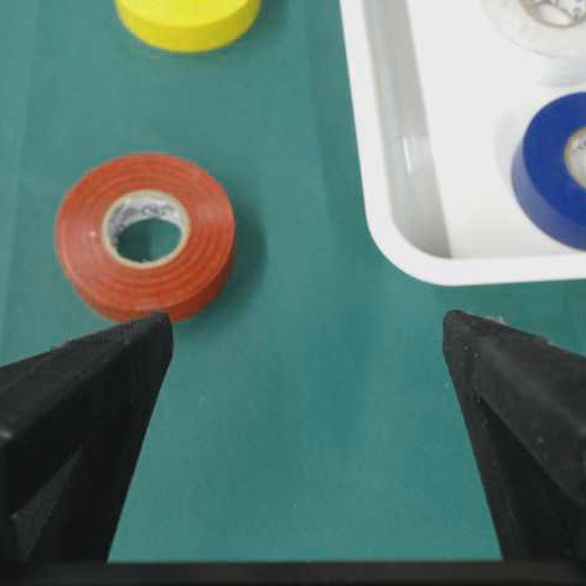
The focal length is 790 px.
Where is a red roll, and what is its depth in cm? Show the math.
Position in the image: (94, 244)
Edge pixels: (55, 238), (235, 238)
Size in pixels = 235 − 55 = 180 px
Actual size ≈ 7.2 cm
Distance from the camera = focal length × actual size / size in pixels = 790 × 7.2 / 180 = 31.6 cm
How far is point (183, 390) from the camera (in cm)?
31.5
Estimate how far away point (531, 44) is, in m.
0.371
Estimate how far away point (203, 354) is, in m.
0.322
